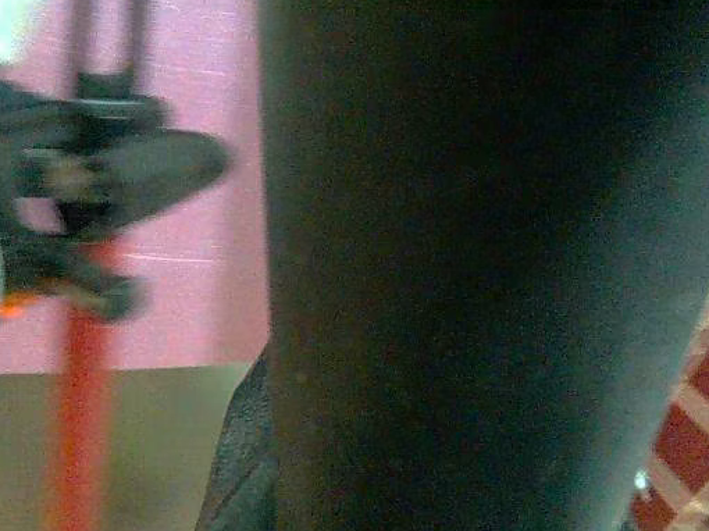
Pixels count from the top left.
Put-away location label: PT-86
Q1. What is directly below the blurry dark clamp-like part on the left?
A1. A red-orange pole

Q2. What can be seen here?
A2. A large dark shape, a blurry dark mechanism, a red-orange pole, a pink panel, and a red and beige pattern

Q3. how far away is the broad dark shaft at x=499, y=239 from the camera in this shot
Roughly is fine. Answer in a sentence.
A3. I'd estimate 0.05 meters.

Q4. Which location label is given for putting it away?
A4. PT-86

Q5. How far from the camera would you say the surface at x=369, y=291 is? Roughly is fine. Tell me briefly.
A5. About 0.07 meters from the camera.

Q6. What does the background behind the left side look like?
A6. A pink panel above a dull olive-beige area

